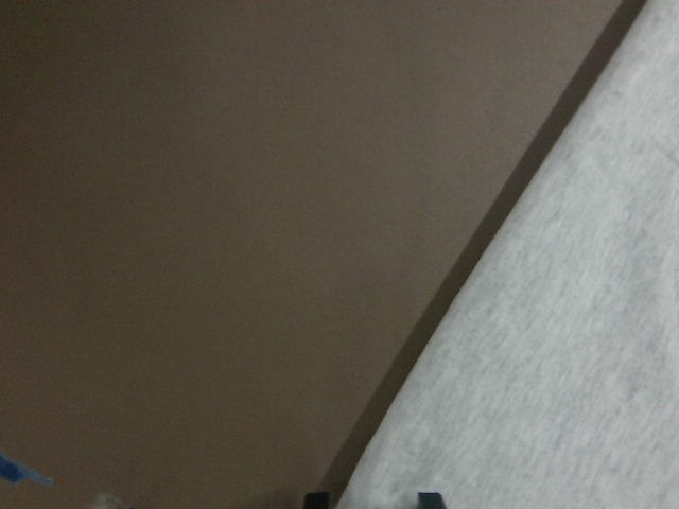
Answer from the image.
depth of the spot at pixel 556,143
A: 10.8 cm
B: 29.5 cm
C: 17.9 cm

C

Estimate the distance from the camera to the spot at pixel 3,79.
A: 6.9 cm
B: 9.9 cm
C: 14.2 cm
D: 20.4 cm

C

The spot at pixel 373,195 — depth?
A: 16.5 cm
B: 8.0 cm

A

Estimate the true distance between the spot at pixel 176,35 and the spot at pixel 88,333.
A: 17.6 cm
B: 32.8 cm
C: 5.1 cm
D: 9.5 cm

D

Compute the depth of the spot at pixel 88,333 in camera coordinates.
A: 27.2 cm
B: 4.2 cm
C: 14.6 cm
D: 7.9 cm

C

